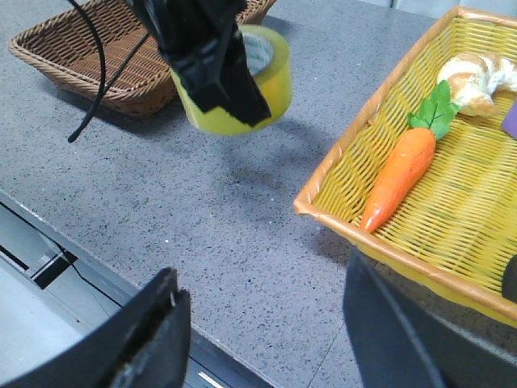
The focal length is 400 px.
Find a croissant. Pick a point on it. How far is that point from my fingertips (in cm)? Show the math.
Where the fingertips would meet: at (266, 293), depth ≈ 11.7 cm
Croissant: at (474, 76), depth ≈ 44.2 cm
Forward = object depth - fingertip depth = 44.2 - 11.7 = 32.5 cm
Right of the fingertips ≈ 23.8 cm
Down from the fingertips ≈ -15.1 cm
Total distance = √(forward² + right² + down²) = √(32.5² + 23.8² + (-15.1)²) = 43.0 cm
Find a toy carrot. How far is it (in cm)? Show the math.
Location: (408, 162)
Opposite edges: (393, 149), (427, 168)
Span in the image = √((427 - 393)² + (168 - 149)²) = 39 px
Actual span ≈ 3.7 cm
Depth = focal length × actual span / span in the image = 400 × 3.7 / 39 = 37.9 cm
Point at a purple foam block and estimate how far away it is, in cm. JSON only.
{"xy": [509, 124], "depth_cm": 44.0}
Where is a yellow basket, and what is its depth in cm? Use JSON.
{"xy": [449, 238], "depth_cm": 36.3}
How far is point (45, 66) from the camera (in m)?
0.487
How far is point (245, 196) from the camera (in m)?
0.417
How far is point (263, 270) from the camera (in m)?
0.358
